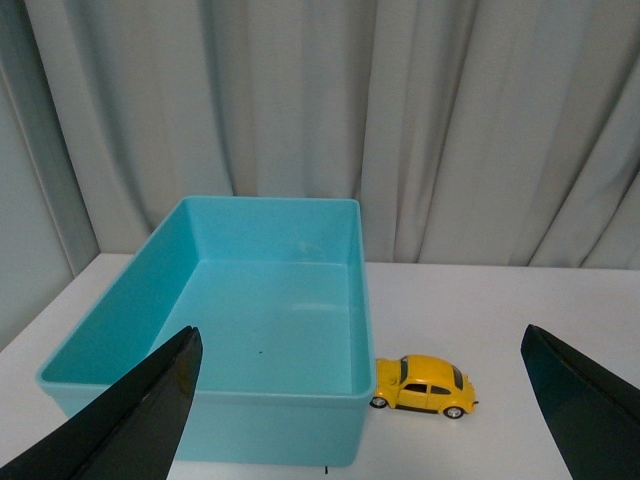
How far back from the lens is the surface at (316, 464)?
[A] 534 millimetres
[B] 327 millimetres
B

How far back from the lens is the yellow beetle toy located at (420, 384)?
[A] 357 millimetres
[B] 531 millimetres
A

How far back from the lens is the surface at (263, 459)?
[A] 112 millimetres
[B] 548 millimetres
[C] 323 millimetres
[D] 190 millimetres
C

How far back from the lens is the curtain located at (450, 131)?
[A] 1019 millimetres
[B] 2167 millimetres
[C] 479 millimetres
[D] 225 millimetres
C

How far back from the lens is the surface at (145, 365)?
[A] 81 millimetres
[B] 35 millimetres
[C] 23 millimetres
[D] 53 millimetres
A

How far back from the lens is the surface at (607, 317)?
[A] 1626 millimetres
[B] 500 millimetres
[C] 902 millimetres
B

